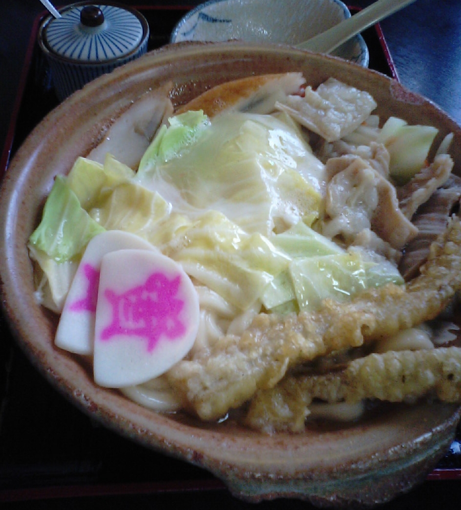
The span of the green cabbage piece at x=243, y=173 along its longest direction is 78 mm.
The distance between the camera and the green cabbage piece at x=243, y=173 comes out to 283 mm.
